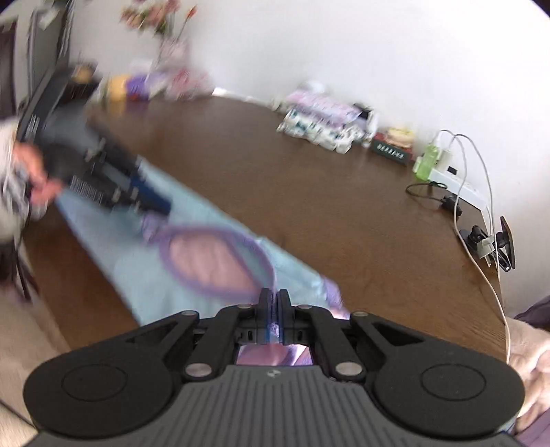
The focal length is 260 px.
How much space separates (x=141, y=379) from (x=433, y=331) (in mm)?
258

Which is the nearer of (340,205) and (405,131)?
(340,205)

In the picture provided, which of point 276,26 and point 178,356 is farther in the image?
point 276,26

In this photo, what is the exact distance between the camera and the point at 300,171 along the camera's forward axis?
0.421 m

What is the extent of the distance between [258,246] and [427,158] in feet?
1.591

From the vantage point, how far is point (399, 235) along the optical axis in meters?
0.327

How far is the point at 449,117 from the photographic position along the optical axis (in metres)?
0.522

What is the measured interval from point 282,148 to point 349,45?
425 mm

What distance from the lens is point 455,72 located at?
17.51 inches

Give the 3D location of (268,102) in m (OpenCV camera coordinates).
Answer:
(-0.025, -0.449, 0.810)

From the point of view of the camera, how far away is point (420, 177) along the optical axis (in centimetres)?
52.6

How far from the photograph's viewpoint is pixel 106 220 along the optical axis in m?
0.248

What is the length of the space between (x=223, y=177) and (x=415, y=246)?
28.9 cm

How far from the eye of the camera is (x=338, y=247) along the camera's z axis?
0.285m

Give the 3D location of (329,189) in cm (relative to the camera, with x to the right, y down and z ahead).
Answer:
(8.3, -6.6, 38.9)

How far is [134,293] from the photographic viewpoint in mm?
192

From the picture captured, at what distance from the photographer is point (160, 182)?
318 mm

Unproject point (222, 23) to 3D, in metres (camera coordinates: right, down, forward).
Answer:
(-0.202, -0.795, 0.720)

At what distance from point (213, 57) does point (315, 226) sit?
905mm

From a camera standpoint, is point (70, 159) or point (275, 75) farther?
point (275, 75)

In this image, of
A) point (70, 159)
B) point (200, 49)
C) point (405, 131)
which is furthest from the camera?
point (200, 49)

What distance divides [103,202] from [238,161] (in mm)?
260

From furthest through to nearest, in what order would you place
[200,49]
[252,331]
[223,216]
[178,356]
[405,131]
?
[200,49] → [405,131] → [223,216] → [252,331] → [178,356]
